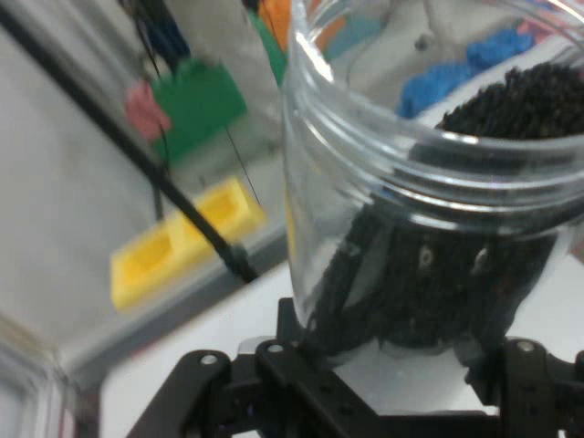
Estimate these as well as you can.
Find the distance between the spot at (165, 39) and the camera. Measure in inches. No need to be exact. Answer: 97 in
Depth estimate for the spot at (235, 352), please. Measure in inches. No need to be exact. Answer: 29 in
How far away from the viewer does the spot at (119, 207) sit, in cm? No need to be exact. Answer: 163 cm
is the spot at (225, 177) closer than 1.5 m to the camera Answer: nope
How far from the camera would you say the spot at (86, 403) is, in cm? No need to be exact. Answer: 89 cm
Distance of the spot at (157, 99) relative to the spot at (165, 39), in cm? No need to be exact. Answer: 29 cm
